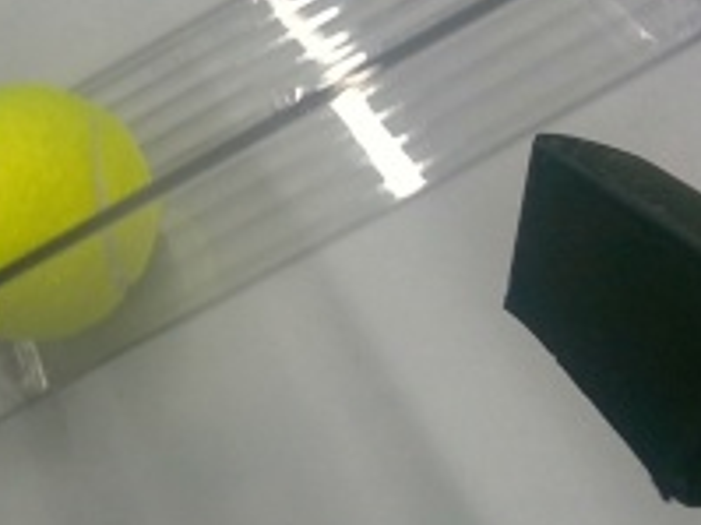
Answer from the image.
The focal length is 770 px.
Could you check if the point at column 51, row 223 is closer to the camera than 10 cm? No.
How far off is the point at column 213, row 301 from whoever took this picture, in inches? The point at column 213, row 301 sits about 8.6 in away.
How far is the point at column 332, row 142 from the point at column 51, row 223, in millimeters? About 94 mm, straight-line.
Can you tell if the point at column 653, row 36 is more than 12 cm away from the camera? Yes.
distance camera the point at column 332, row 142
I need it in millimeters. Depth: 231 mm.
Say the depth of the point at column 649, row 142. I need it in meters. 0.224 m or so.
